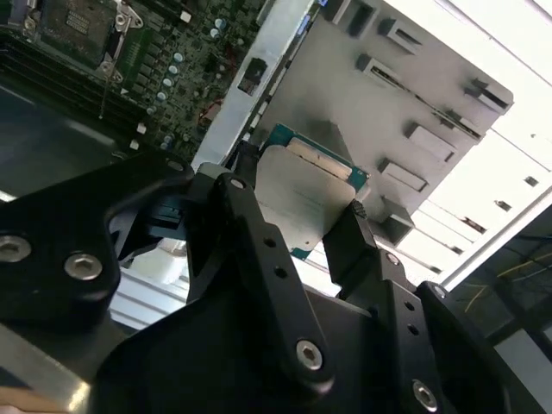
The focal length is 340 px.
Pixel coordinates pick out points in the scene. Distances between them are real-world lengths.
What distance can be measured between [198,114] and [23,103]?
168mm

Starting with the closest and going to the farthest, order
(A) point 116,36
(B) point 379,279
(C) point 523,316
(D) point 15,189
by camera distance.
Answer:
(B) point 379,279
(D) point 15,189
(A) point 116,36
(C) point 523,316

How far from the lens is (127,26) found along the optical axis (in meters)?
0.306

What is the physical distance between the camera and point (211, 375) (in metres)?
0.061

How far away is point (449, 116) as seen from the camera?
14.00 inches

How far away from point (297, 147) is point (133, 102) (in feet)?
0.882

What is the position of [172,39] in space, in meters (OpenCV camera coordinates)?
(-0.095, -0.153, 0.314)

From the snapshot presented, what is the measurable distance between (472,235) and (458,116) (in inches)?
6.77

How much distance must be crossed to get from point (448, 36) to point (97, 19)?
1.070 feet

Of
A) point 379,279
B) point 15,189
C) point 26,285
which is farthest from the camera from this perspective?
point 15,189

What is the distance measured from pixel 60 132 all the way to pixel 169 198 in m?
0.294

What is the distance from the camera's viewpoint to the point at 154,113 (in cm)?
34.7

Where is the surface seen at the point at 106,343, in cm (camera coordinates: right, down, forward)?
(-3.0, 2.5, 6.1)

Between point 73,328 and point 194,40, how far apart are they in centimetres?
31.1

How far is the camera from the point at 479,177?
1.309 feet

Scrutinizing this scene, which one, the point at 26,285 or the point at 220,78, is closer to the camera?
the point at 26,285

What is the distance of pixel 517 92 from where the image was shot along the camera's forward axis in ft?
1.151

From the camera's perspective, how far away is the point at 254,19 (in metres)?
0.305

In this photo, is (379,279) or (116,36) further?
(116,36)

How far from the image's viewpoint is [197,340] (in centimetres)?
6.6

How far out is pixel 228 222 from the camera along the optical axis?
95 mm

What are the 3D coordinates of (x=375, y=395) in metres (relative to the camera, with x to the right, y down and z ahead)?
(0.021, 0.040, 0.070)

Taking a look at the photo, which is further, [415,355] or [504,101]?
[504,101]
